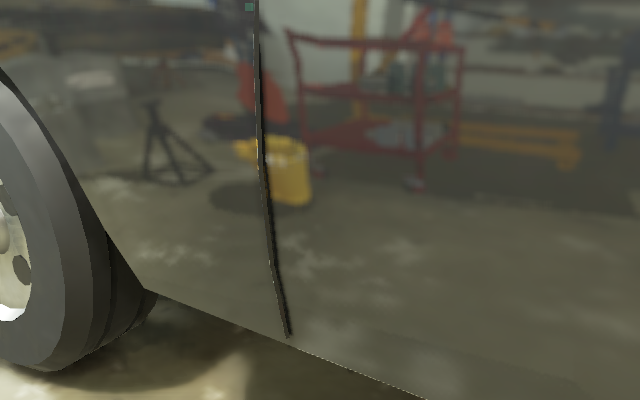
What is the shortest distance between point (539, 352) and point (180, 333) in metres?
1.064

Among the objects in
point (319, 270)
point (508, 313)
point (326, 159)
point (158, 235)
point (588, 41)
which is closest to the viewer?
point (588, 41)

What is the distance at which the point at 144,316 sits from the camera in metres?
1.200

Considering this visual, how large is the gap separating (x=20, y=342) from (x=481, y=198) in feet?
3.553

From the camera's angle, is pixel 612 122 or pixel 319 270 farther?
pixel 319 270

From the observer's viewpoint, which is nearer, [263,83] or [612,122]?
[612,122]

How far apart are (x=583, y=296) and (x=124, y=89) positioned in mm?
614

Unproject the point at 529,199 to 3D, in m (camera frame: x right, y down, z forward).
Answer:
(0.189, 0.000, 0.458)

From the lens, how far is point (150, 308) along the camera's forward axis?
1181mm

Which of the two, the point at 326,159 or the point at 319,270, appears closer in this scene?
the point at 326,159

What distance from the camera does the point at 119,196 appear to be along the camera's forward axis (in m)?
0.808

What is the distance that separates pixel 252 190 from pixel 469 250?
279mm

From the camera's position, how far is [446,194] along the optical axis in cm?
49.9

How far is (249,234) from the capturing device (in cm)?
68.1

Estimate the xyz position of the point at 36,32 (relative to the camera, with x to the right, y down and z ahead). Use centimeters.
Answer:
(-42.9, -25.4, 76.9)

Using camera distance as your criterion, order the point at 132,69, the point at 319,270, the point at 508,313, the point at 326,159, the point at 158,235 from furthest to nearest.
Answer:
1. the point at 158,235
2. the point at 132,69
3. the point at 319,270
4. the point at 326,159
5. the point at 508,313

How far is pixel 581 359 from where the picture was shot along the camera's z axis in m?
0.494

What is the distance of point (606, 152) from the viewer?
414mm

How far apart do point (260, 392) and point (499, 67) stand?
37.48 inches

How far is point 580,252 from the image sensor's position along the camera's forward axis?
1.478ft

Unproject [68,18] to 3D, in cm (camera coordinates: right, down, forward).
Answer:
(-35.8, -25.8, 72.4)

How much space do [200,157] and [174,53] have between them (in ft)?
0.440

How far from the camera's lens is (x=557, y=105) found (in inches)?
16.64
